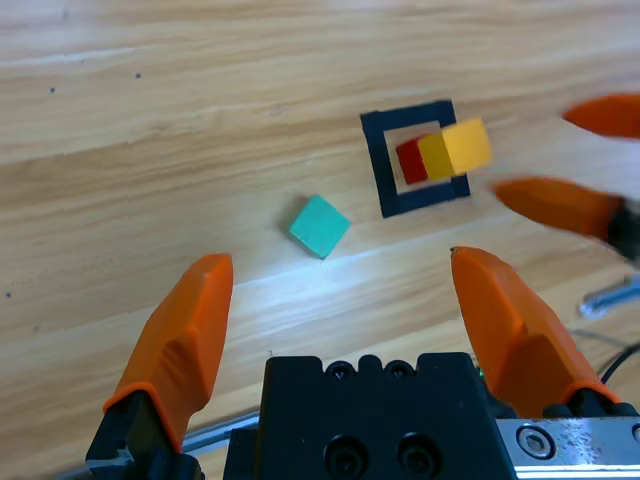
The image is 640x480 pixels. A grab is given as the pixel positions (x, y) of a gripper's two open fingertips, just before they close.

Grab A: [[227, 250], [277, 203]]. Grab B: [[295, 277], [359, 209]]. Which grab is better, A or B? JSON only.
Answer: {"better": "B", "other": "misses"}

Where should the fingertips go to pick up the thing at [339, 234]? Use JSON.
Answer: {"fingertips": [[285, 205], [338, 249]]}

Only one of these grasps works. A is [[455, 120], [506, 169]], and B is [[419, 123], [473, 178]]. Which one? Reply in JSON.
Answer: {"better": "B", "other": "slips"}

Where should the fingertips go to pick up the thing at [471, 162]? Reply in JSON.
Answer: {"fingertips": [[435, 119], [456, 188]]}

